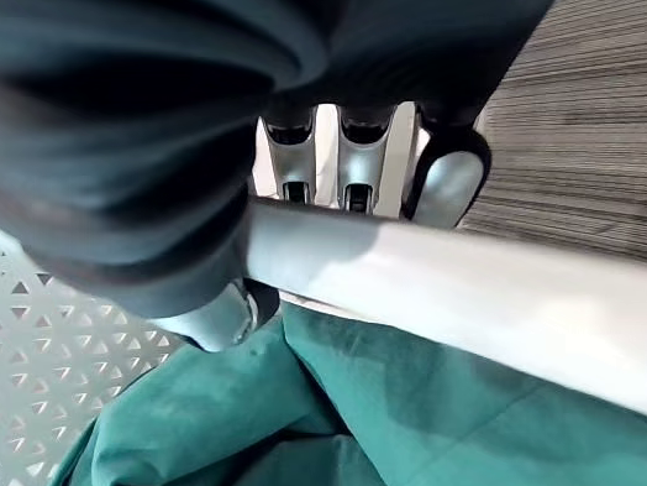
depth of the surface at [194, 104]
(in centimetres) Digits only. 4.8
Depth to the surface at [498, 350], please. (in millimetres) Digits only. 74
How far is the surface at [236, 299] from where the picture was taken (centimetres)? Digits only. 10.0
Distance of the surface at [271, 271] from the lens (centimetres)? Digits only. 10.0
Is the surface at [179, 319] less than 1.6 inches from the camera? no
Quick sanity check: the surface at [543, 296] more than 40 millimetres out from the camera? yes
